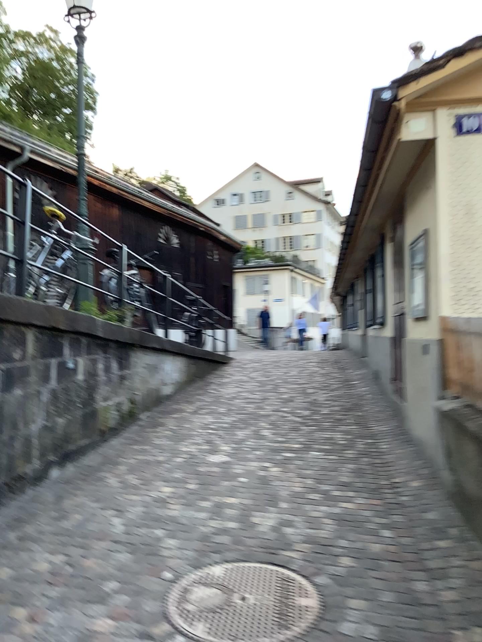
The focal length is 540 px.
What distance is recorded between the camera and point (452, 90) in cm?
403

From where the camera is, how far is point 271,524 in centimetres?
330

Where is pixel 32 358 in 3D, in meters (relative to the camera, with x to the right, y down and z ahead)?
(-1.57, 0.34, 4.05)

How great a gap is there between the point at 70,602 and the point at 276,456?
2522 mm

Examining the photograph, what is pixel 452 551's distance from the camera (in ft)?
9.48

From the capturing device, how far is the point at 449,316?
12.9 ft

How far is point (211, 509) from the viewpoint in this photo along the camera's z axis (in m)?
3.53

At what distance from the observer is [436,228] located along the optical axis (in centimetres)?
416

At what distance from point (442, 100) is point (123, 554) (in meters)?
3.80

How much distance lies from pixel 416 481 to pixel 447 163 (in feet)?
7.85

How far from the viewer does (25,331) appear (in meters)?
3.96

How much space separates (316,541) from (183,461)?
176 centimetres

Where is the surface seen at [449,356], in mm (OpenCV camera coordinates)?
(1446, 291, 3701)

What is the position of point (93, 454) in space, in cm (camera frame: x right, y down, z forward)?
(-131, 124, 476)

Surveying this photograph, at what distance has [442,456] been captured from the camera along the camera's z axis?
351cm

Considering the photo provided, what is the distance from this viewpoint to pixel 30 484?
3969mm

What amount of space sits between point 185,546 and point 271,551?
0.48 m

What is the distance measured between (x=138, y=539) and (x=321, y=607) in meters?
1.17
